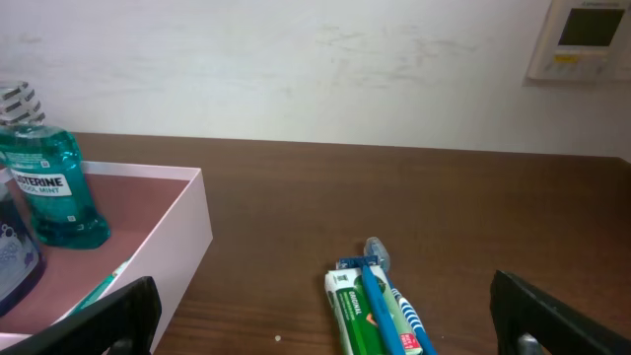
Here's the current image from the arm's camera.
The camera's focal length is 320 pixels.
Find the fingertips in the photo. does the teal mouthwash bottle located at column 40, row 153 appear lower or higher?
higher
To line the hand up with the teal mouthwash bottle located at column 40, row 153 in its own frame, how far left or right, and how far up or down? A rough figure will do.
left 10 inches / down 1 inch
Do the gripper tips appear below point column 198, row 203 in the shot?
yes
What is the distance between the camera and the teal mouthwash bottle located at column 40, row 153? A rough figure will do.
11 inches
